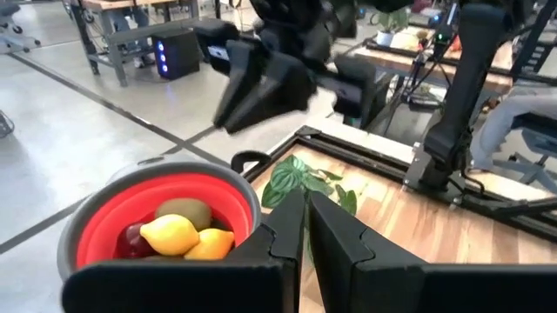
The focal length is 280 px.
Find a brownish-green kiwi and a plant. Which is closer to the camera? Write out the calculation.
Brownish-green kiwi: at (190, 208), depth ≈ 35.0 cm
Plant: at (393, 21), depth ≈ 168.3 cm
Comparison: 35.0 < 168.3
Answer: brownish-green kiwi
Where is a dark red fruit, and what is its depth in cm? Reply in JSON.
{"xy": [134, 248], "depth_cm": 31.1}
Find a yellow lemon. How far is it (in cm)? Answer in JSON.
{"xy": [211, 249], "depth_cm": 31.6}
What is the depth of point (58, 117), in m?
2.540
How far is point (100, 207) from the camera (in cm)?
31.9
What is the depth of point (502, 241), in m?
0.559
